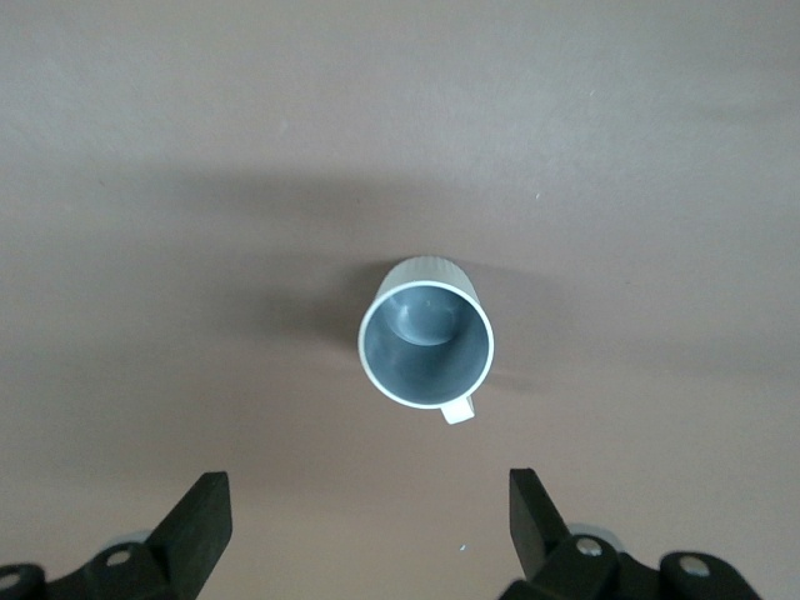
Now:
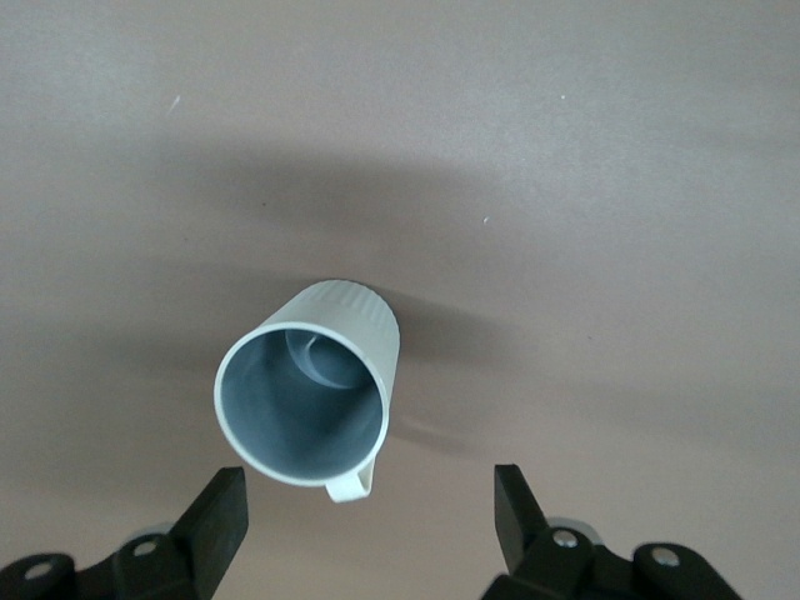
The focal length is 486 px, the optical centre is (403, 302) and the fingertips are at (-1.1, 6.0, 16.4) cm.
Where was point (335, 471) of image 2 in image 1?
[448, 397]
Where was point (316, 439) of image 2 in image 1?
[427, 379]
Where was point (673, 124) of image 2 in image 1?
[680, 105]
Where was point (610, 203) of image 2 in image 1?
[635, 172]
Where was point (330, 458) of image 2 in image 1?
[442, 389]
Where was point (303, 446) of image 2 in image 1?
[421, 383]
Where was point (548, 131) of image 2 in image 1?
[582, 121]
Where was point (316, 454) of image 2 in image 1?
[431, 388]
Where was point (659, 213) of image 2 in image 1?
[675, 176]
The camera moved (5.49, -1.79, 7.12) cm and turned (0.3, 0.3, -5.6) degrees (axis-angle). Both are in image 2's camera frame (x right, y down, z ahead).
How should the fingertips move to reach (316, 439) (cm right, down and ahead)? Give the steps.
In image 1: (427, 379)
Lens distortion: small
With the camera's turn undone = (427, 379) rotated by (-0.3, -0.3, 5.6) degrees = (417, 383)
Shift in x = 417 - 316 = 101 px
Pixels from centre = 417 - 403 = 14 px
Depth = (focal length * move right - pixels from centre * move ahead) / shift = (486 * 5.49 - 14 * 7.12) / 101 = (2668.14 - 99.68) / 101 = 2568.46 / 101 = 25.4 cm
Right of the camera = (x - centre x) * depth / focal length = (316 - 403) * 25.4 / 486 = -4.5 cm
Down from the camera = (y - centre y) * depth / focal length = (439 - 302) * 25.4 / 486 = 7.2 cm
From the fingertips = (right, down, depth) - fingertips = (-4.5, 7.2, 25.4) - (-1.1, 6.0, 16.4) = (-3.4, 1.2, 9.0) cm
Between the fingers? no
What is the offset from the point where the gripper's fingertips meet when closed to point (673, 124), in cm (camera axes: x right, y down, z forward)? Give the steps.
In image 1: (680, 105)
Lens distortion: small, but there's too little parallax to triangulate reliably
Depth: about 25.6 cm
Right of the camera: about 14.4 cm
Down from the camera: about -9.5 cm
From the fingertips = (right, down, depth) - fingertips = (14.4, -9.5, 25.6) - (-1.1, 6.0, 16.4) = (15.5, -15.5, 9.2) cm
Between the fingers? no
